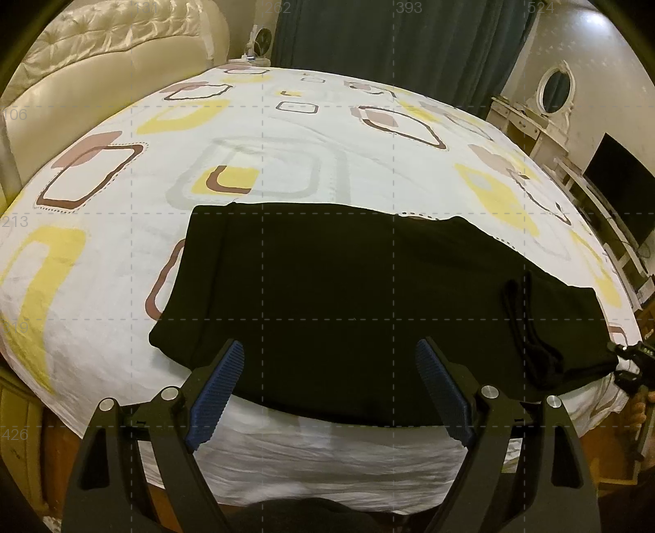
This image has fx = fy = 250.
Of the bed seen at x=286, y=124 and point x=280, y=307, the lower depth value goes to point x=280, y=307.
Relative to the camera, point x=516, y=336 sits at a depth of 206 mm.
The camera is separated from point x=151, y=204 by 253 mm.
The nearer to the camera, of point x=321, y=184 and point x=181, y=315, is point x=181, y=315.
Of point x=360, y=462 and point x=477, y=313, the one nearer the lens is point x=360, y=462.
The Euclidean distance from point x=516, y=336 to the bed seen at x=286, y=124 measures 543 mm.
